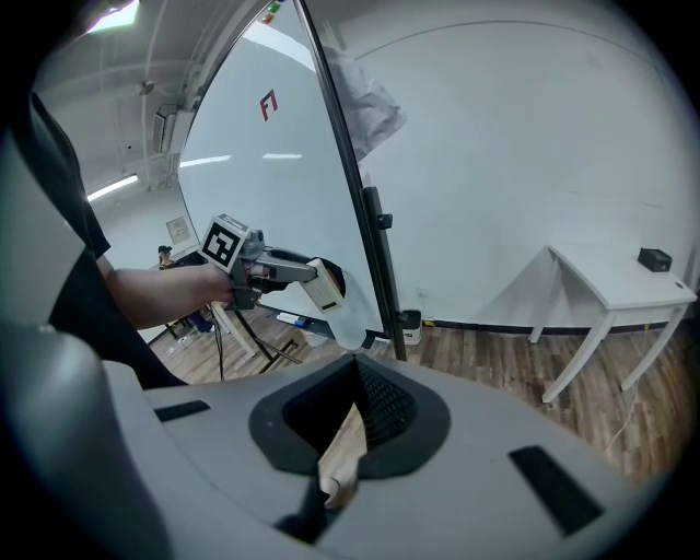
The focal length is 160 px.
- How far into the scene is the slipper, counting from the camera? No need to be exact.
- The camera can't see the slipper from here.
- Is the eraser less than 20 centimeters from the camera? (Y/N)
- N
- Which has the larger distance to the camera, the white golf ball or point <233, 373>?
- I don't see the white golf ball anywhere in the frame.
